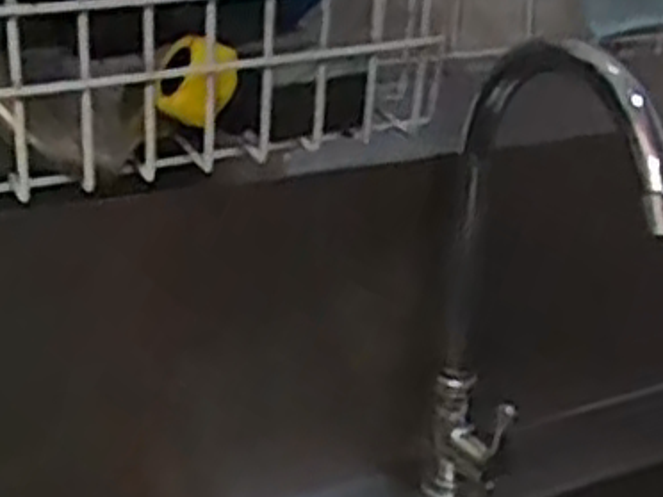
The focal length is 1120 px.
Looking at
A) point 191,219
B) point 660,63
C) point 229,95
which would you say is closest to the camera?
point 229,95

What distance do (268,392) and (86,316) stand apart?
4.36 inches

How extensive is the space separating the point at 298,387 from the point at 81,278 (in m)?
0.138

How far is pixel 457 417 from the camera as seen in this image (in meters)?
0.654

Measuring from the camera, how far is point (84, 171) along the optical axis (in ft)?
1.300

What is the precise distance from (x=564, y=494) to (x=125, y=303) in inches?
11.55

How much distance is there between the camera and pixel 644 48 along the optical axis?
0.703m

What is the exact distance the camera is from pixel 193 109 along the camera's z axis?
1.335 ft

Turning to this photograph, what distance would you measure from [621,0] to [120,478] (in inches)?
15.91

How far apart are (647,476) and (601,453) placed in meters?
0.040

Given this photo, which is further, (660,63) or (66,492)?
(660,63)

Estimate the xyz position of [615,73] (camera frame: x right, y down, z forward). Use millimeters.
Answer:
(125, -77, 481)

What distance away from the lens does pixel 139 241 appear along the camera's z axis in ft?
2.026

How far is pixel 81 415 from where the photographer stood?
632 millimetres

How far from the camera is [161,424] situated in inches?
25.30

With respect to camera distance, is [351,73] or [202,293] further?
[202,293]

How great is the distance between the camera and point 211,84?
0.398 m

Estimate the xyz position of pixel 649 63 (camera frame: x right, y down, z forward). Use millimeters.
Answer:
(207, -121, 711)

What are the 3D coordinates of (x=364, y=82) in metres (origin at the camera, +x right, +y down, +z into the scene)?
(0.013, -0.065, 0.437)

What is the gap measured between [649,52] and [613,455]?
0.864 feet

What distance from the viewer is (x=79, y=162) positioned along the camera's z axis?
0.396m

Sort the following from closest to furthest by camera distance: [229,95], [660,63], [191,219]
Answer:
[229,95]
[191,219]
[660,63]

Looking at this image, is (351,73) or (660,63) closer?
(351,73)
